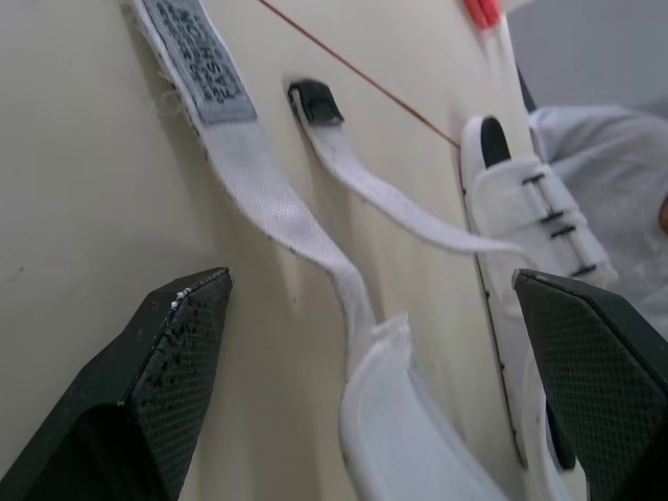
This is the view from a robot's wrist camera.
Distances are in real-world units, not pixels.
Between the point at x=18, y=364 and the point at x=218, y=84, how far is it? Close to 7.5 centimetres.
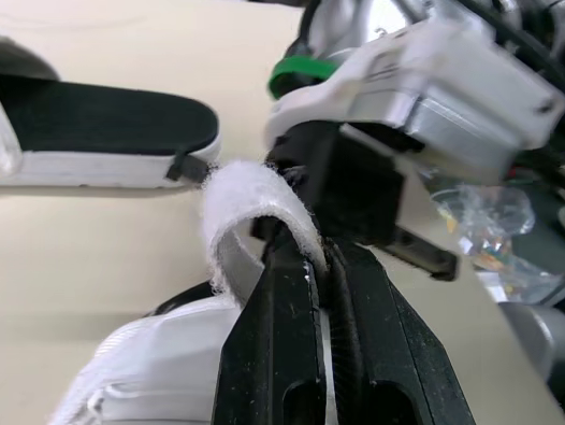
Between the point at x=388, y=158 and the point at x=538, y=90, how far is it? Close to 5.4 centimetres.
